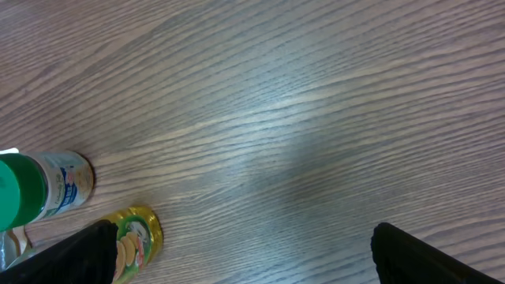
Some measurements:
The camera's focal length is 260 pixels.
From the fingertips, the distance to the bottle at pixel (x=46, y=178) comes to 0.23 metres.
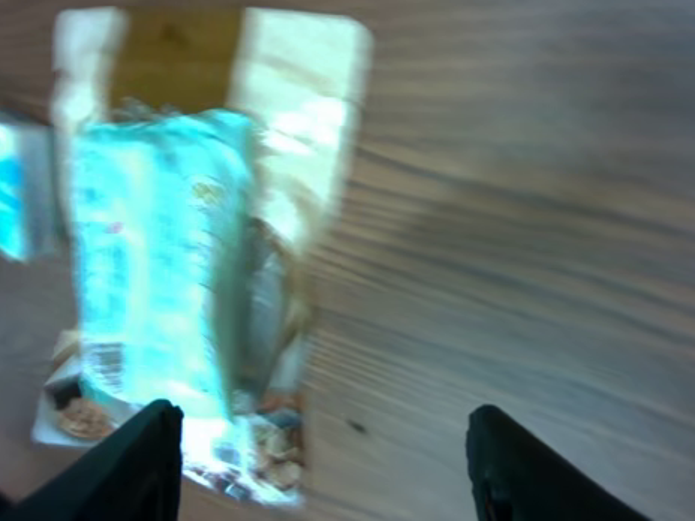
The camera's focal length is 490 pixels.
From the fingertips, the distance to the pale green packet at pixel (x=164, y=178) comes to 0.12 metres.
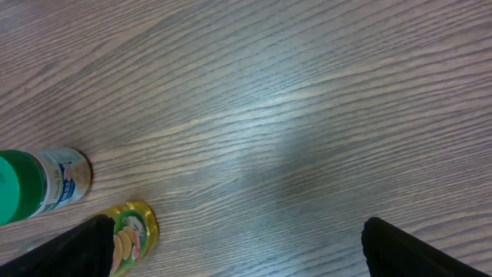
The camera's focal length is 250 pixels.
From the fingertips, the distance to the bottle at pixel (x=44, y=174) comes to 0.23 metres.
